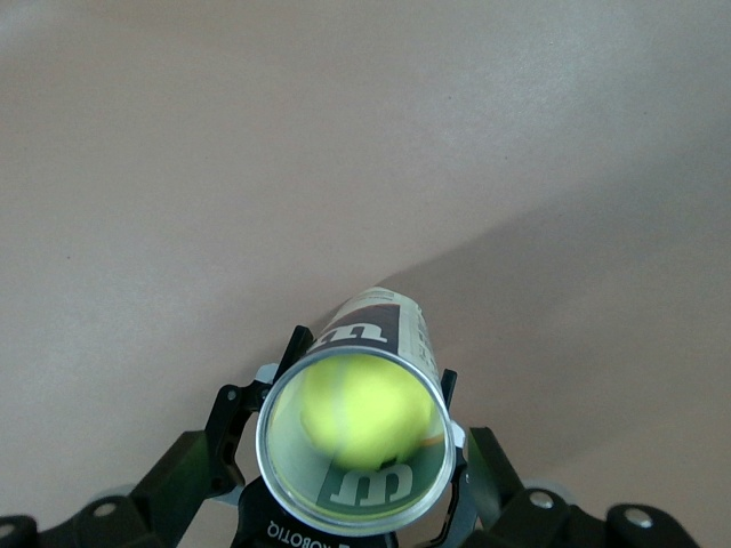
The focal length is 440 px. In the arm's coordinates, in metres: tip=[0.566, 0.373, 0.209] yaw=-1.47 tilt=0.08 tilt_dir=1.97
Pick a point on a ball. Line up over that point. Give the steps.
Ball: pixel (359, 409)
Spot straight below the gripper: (346, 409)
Gap right in the image ~ 0.005 m
Gap up in the image ~ 0.000 m
Image right, in the arm's axes = (cos(yaw), sin(yaw)) = (cos(-1.47), sin(-1.47)) = (0.101, -0.995)
Image up, in the arm's axes = (-sin(yaw), cos(yaw)) = (0.995, 0.101)
Move = gap right * image right + gap up * image up = 0.005 * (0.101, -0.995) + 0.000 * (0.995, 0.101) = (0.001, -0.005) m
New position = tip + move = (0.566, 0.373) + (0.001, -0.005) = (0.567, 0.368) m
Length of the move = sqrt(0.001**2 + (-0.005)**2) = 0.005 m
Lined up to begin with (within 0.02 m)? 0.005 < 0.02, so yes
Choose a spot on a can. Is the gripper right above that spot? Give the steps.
Can: pixel (354, 441)
Spot straight below the gripper: (346, 409)
Gap right in the image ~ 0.003 m
Gap up in the image ~ -0.014 m
Image right, in the arm's axes = (cos(yaw), sin(yaw)) = (cos(-1.47), sin(-1.47)) = (0.101, -0.995)
Image up, in the arm's axes = (-sin(yaw), cos(yaw)) = (0.995, 0.101)
Move = gap right * image right + gap up * image up = 0.003 * (0.101, -0.995) + (-0.014) * (0.995, 0.101) = (-0.014, -0.004) m
New position = tip + move = (0.566, 0.373) + (-0.014, -0.004) = (0.552, 0.369) m
Length of the move = sqrt((-0.014)**2 + (-0.004)**2) = 0.015 m
Lined up (within 0.02 m)? 0.015 < 0.02, so yes
